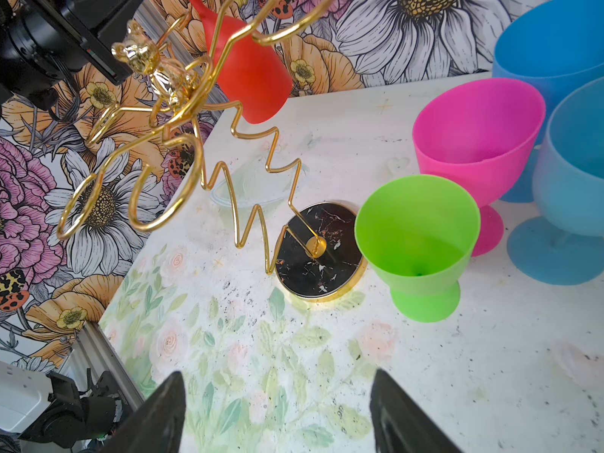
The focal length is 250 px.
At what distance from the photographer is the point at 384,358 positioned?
312mm

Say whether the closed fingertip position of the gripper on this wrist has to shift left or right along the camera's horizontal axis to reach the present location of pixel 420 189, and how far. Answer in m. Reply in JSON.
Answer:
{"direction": "right", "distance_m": 0.108}

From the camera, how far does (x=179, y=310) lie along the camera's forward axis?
0.50m

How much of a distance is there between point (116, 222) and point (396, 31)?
2.501ft

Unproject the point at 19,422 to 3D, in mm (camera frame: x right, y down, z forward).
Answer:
(-376, 244, 288)

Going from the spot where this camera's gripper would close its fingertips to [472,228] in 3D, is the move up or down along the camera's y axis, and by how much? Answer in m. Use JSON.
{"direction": "up", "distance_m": 0.053}

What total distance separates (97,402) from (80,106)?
60.1cm

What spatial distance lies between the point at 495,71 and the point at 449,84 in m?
0.25

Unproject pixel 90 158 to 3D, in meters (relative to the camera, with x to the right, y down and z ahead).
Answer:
(-0.527, -0.159, 0.591)

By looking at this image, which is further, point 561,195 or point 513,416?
point 513,416

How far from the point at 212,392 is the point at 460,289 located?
38.3cm

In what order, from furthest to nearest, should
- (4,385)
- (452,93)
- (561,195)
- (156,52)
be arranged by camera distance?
1. (4,385)
2. (452,93)
3. (561,195)
4. (156,52)

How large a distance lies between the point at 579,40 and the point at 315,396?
42.0cm

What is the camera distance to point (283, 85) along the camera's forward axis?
0.30 meters

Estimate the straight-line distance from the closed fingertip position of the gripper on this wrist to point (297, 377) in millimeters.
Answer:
289

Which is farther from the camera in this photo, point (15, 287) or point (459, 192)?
point (15, 287)

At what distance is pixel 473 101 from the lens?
0.24m

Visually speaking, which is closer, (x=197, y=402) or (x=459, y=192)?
(x=459, y=192)

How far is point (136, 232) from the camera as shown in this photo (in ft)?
2.31

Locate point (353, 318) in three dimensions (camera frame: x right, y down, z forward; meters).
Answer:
(0.068, 0.119, 0.349)

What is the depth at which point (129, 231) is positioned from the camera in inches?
27.18

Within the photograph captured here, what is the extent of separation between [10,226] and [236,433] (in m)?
0.63

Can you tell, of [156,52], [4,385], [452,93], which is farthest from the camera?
[4,385]

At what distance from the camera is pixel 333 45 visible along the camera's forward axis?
20.85 inches

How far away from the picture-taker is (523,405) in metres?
0.25

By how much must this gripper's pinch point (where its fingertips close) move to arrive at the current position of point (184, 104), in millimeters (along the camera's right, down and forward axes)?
(-73, -135, 83)

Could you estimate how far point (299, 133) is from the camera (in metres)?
0.58
